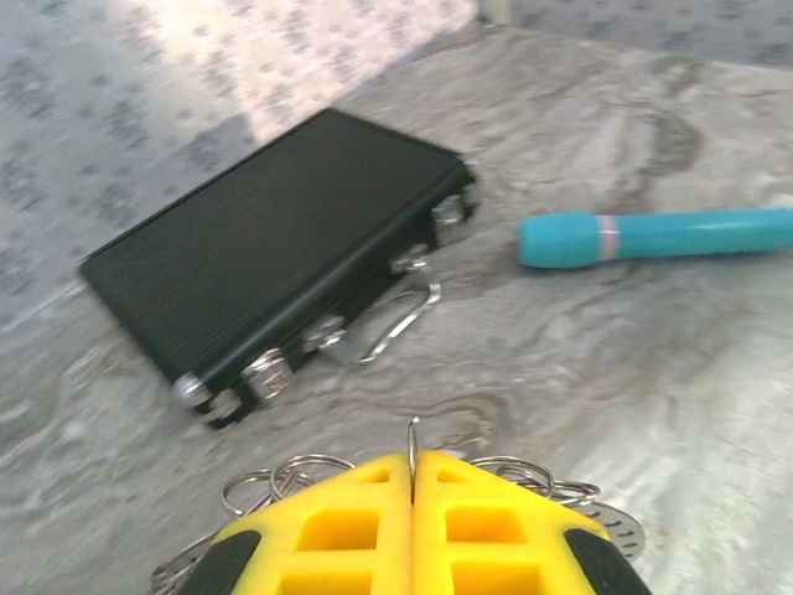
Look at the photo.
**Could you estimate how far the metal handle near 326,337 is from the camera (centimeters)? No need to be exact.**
36 cm from the camera.

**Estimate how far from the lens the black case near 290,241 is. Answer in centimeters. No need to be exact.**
Roughly 38 cm from the viewpoint.

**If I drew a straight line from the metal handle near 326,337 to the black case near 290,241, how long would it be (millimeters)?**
About 84 mm.

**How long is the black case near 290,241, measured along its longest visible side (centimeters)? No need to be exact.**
29 cm end to end.

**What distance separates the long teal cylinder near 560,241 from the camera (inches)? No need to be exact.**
Around 15 in.

